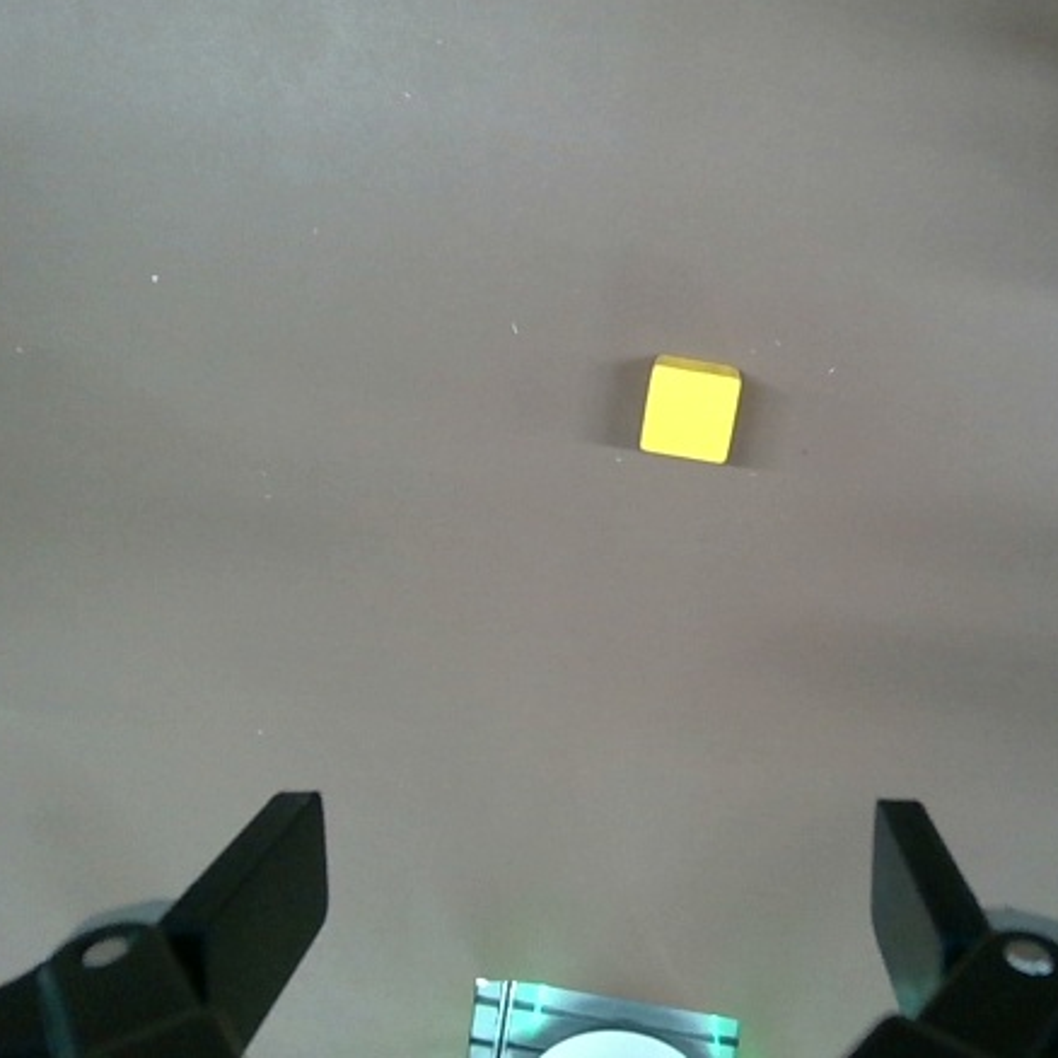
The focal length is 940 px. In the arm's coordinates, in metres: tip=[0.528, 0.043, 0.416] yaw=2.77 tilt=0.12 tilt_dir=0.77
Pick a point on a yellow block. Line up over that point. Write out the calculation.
Yellow block: at (694, 394)
Where the gripper would land: (676, 441)
Error right in the image ≈ 0.010 m
Error up in the image ≈ 0.025 m
Image right, in the arm's axes = (cos(yaw), sin(yaw)) = (cos(2.77), sin(2.77)) = (-0.932, 0.363)
Image up, in the arm's axes = (-sin(yaw), cos(yaw)) = (-0.363, -0.932)
Move = error right × image right + error up × image up = 0.010 × (-0.932, 0.363) + 0.025 × (-0.363, -0.932) = (-0.018, -0.020) m
Target = tip + move = (0.528, 0.043) + (-0.018, -0.020) = (0.510, 0.023) m
Length of the move = √((-0.018)² + (-0.020)²) = 0.027 m
Lined up to begin with (within 0.02 m)? 0.027 ≥ 0.02, so no
